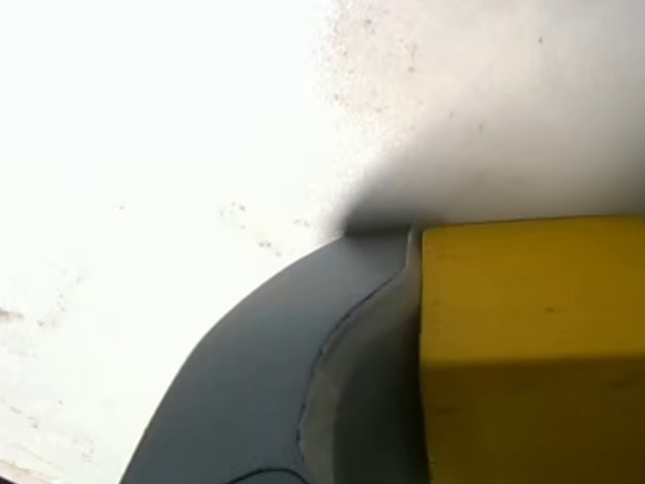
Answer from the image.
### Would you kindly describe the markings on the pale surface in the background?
Scattered small dark specks

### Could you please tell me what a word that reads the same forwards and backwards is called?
A palindrome

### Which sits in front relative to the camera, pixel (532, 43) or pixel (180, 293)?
pixel (532, 43)

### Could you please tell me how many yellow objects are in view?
There is one yellow object in view.

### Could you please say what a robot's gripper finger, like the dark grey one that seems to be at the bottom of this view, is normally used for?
Gripping and holding objects

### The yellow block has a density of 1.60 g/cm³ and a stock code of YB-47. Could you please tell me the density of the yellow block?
The density of the yellow block is 1.60 g/cm³.

